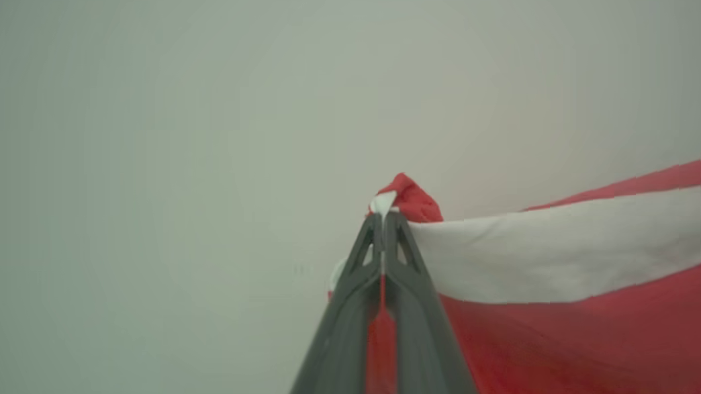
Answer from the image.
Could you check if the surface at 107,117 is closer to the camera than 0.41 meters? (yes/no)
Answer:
Yes
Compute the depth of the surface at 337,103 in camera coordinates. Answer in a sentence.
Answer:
The distance from the camera to the surface at 337,103 is 0.252 meters.
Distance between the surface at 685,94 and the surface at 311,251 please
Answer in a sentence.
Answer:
A string stretched from the surface at 685,94 to the surface at 311,251 would measure 0.505 meters.
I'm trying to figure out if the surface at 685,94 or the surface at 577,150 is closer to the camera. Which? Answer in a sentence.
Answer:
Comparing the surface at 685,94 with the surface at 577,150, the nearer to the camera is the surface at 577,150.
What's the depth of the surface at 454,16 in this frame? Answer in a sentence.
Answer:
In camera coordinates, the surface at 454,16 has a depth of 0.268 meters.
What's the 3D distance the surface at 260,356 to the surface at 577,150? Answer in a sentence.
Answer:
The surface at 260,356 and the surface at 577,150 are 0.360 meters apart.
